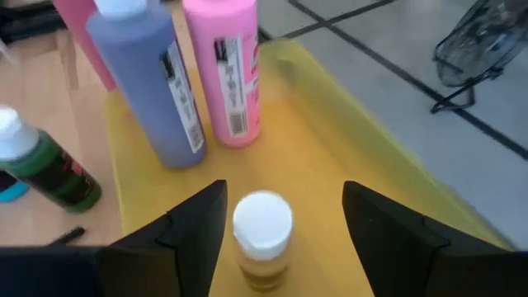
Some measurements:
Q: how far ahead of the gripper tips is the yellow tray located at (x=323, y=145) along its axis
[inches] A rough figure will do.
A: 6 in.
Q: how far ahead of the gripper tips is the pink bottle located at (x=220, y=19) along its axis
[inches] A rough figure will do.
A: 3 in.
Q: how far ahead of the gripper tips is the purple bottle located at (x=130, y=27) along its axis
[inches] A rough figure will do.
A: 3 in.
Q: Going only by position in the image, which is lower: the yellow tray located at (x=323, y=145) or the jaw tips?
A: The jaw tips.
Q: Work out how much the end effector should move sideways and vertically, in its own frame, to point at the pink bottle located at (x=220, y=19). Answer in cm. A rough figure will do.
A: Left: 4 cm and up: 7 cm.
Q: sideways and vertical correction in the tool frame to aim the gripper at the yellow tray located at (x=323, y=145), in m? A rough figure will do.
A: Right: 0.05 m and down: 0.04 m.
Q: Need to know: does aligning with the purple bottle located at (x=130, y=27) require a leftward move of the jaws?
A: Yep.
